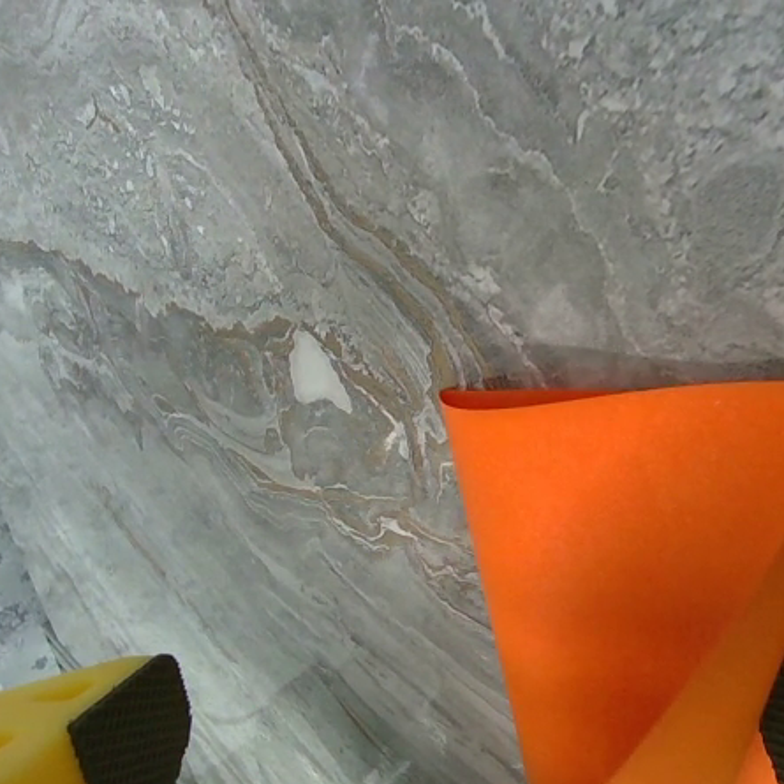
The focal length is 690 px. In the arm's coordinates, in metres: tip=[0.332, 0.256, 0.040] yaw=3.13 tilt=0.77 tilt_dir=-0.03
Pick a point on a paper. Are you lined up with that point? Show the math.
Paper: pixel (643, 564)
Going straight down, the gripper lands at: (566, 611)
Offset right in the picture: about 0.011 m
Offset up in the picture: about 0.012 m
Picture right, in the arm's axes = (cos(yaw), sin(yaw)) = (cos(3.13), sin(3.13)) = (-1.000, 0.012)
Picture up, in the arm's axes = (-sin(yaw), cos(yaw)) = (-0.012, -1.000)
Move = offset right * picture right + offset up * picture up = 0.011 * (-1.000, 0.012) + 0.012 * (-0.012, -1.000) = (-0.011, -0.012) m
New position = tip + move = (0.332, 0.256) + (-0.011, -0.012) = (0.321, 0.244) m
Distance to move = sqrt((-0.011)^2 + (-0.012)^2) = 0.016 m
Lined up (within 0.02 m)? 0.016 < 0.02, so yes
